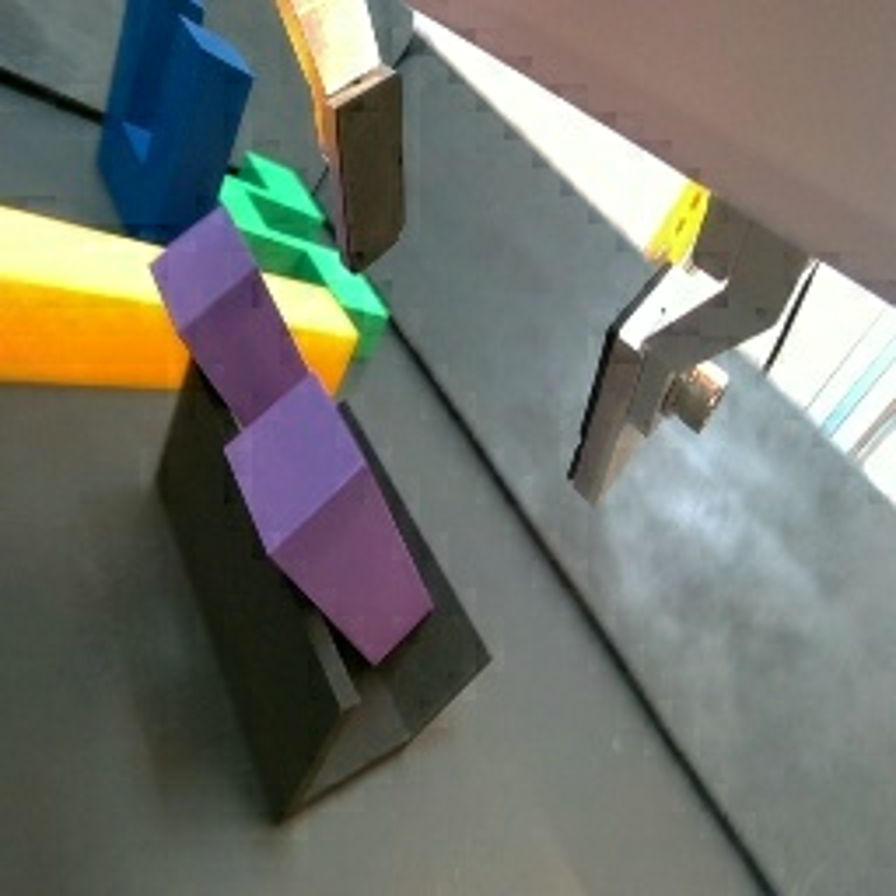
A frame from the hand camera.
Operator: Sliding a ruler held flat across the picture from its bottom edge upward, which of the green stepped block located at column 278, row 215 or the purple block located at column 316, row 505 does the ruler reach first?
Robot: the purple block
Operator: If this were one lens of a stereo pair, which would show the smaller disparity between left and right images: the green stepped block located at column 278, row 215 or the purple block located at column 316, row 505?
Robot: the green stepped block
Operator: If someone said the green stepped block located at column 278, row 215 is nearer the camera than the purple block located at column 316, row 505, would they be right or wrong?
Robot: wrong
